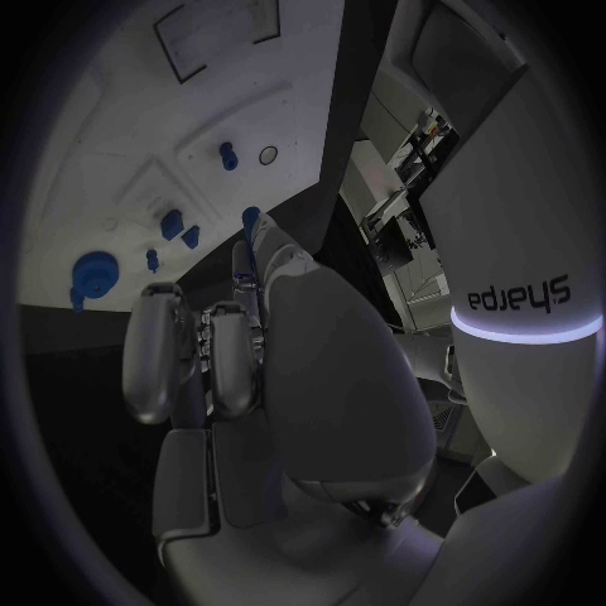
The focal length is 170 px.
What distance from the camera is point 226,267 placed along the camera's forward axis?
329 mm

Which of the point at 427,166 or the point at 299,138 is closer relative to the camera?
the point at 299,138

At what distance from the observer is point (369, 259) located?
4.075 ft

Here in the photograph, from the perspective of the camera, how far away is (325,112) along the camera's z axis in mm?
148

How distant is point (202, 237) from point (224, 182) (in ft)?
0.269

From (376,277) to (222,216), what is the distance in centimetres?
123.4

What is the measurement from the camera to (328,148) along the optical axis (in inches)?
8.08

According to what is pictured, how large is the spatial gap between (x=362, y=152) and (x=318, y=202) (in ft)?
3.805

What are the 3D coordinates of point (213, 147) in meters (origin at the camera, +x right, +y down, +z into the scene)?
(-0.075, -0.111, 0.117)

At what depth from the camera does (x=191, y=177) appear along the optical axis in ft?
0.417

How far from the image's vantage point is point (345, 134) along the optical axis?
19.3 cm

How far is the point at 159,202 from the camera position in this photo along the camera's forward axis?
122 millimetres

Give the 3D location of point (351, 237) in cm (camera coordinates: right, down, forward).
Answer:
(40.4, -39.3, 122.4)

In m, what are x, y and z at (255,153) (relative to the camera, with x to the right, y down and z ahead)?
(-0.045, -0.125, 0.150)

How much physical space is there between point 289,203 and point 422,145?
978 mm

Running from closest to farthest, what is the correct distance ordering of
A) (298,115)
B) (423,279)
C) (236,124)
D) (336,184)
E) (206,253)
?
1. (236,124)
2. (298,115)
3. (206,253)
4. (336,184)
5. (423,279)

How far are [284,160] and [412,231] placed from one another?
3313mm

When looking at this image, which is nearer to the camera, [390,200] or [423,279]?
[390,200]

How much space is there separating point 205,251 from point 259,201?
0.107m

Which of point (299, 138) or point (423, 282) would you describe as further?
point (423, 282)

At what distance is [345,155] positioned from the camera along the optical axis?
23.9 centimetres

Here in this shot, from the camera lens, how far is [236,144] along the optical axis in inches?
5.04

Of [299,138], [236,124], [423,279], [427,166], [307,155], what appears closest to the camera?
[236,124]
